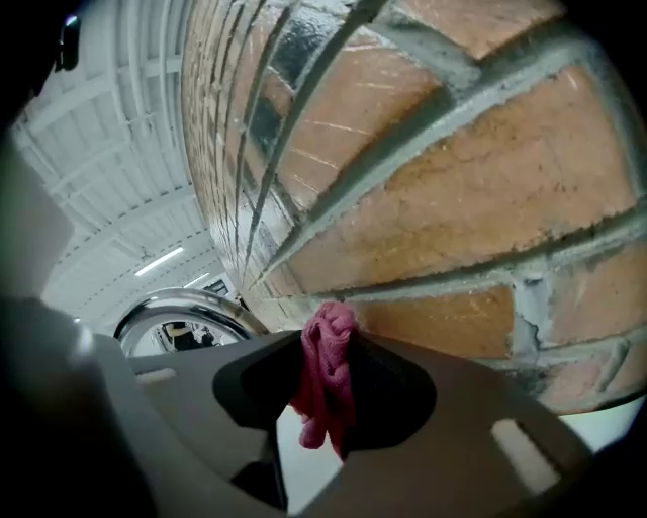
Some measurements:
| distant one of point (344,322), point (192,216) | Point (192,216) |
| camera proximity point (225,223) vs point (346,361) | Point (346,361) |
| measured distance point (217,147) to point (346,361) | 13.5 in |
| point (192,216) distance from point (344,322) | 141.8 in |
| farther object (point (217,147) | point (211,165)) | Point (211,165) |
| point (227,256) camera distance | 35.3 in |
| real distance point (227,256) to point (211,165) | 29.5 in |
